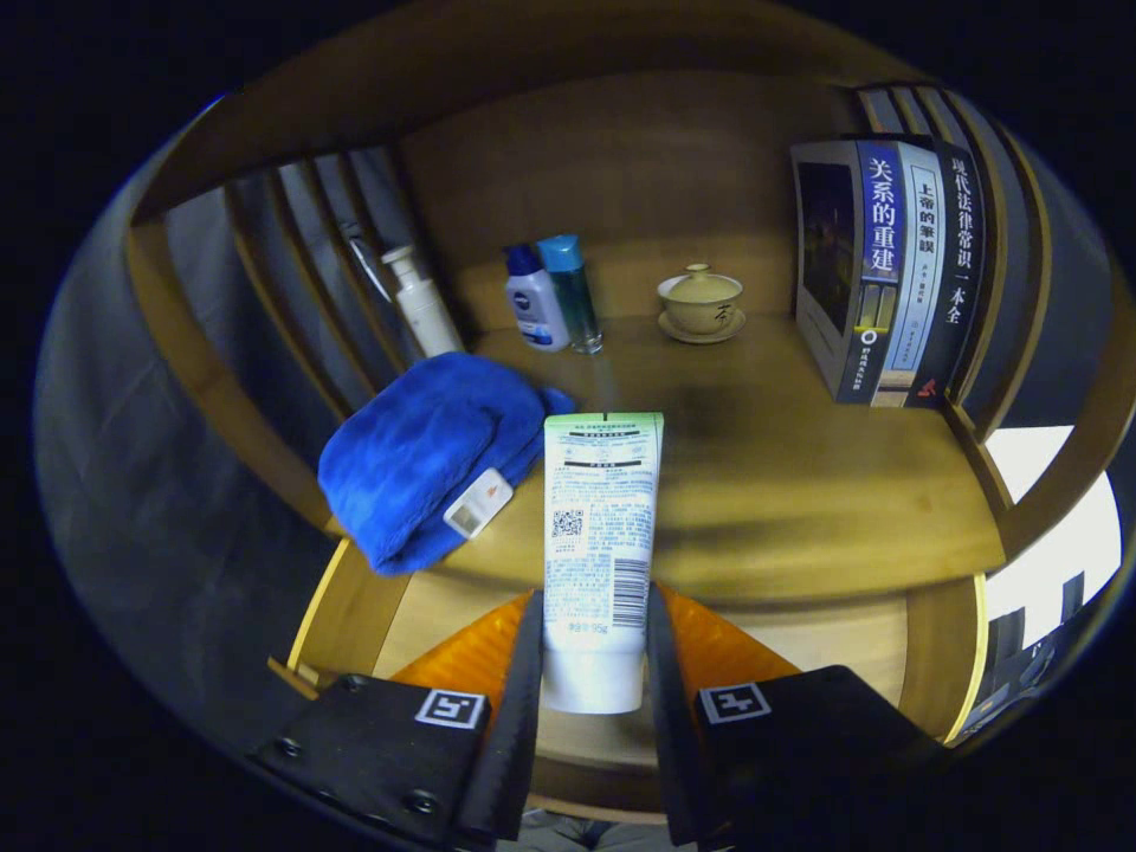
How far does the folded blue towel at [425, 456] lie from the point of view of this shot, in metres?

~0.228 metres.

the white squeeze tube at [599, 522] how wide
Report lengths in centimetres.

~3.4 centimetres.

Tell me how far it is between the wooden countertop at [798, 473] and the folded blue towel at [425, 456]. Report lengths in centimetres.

~24.6 centimetres.

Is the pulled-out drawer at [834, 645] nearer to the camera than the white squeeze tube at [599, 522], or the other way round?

The white squeeze tube.

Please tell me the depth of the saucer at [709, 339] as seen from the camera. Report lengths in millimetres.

~360 millimetres.

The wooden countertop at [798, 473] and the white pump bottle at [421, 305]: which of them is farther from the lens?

The white pump bottle.

